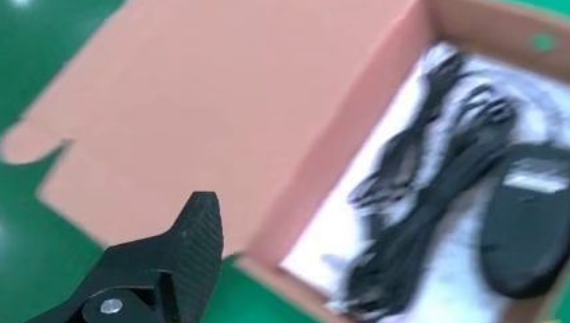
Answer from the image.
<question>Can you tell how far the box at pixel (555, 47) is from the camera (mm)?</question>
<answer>Close to 371 millimeters.</answer>
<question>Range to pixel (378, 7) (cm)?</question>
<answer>I'd say 41.1 centimeters.</answer>
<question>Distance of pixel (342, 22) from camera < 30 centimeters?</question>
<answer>No.</answer>
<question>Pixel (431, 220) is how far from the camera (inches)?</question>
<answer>The depth is 14.9 inches.</answer>
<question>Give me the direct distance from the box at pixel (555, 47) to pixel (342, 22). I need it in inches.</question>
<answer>approx 5.9 inches</answer>
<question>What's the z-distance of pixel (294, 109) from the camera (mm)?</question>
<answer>It's roughly 398 millimeters from the lens.</answer>
